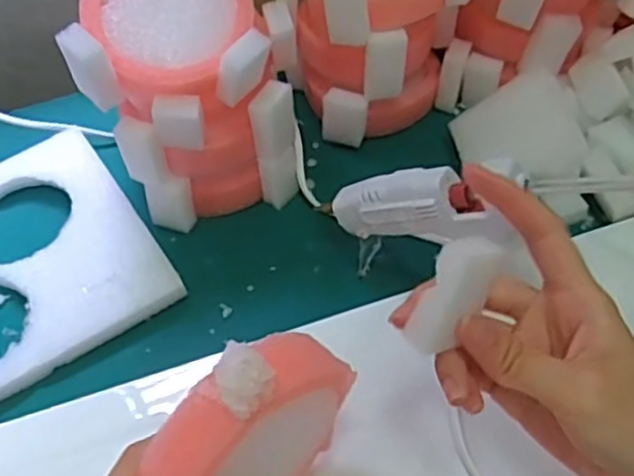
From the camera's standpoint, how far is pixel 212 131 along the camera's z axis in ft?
1.423

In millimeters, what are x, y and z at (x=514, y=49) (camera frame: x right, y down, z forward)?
(139, -134, 514)

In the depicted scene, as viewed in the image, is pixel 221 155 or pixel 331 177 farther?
pixel 331 177

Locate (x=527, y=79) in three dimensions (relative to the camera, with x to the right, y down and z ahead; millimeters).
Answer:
(139, -105, 479)

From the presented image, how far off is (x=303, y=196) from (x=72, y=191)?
0.161m

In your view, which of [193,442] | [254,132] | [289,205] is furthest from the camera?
[289,205]

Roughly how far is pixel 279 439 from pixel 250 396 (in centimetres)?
9.7

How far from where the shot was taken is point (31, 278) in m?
0.445

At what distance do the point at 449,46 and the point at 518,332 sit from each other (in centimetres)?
28.4

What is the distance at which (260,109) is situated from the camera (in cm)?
42.6

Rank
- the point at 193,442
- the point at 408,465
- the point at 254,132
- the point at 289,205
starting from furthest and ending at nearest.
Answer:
the point at 289,205, the point at 254,132, the point at 408,465, the point at 193,442

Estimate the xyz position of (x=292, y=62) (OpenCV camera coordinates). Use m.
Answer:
(-0.019, -0.136, 0.546)

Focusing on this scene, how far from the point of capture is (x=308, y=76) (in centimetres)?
52.9

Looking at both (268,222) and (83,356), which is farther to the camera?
(268,222)

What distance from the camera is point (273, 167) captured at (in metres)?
0.465

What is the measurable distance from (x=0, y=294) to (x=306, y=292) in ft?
0.655

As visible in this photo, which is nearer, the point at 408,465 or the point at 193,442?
the point at 193,442

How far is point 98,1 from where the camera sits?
1.309ft

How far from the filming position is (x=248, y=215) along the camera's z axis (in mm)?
492

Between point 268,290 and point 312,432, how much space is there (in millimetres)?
127

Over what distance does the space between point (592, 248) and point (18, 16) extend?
522 mm

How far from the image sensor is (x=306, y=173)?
513 millimetres

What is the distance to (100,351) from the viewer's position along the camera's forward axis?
428mm
